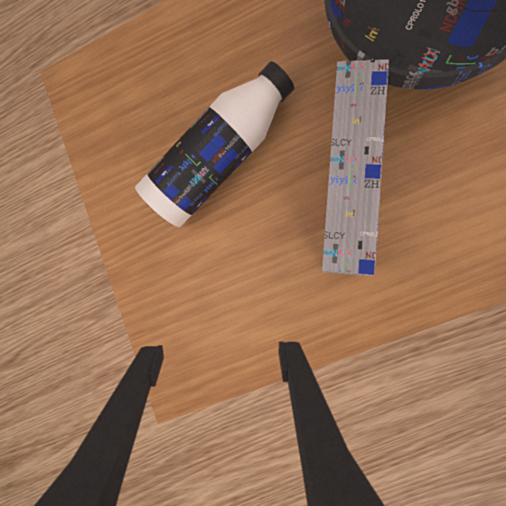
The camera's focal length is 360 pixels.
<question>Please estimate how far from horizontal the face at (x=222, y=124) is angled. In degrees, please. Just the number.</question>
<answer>9</answer>
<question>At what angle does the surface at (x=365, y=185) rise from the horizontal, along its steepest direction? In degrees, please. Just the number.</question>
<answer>0</answer>
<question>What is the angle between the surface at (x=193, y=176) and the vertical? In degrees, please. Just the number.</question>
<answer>55</answer>
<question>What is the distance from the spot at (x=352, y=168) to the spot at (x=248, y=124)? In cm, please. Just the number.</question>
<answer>9.9</answer>
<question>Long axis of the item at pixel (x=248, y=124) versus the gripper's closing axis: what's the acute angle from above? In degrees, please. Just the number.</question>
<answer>43</answer>
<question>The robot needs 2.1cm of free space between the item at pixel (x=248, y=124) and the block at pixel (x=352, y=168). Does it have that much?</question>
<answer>yes</answer>
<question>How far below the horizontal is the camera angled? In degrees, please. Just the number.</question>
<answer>78</answer>
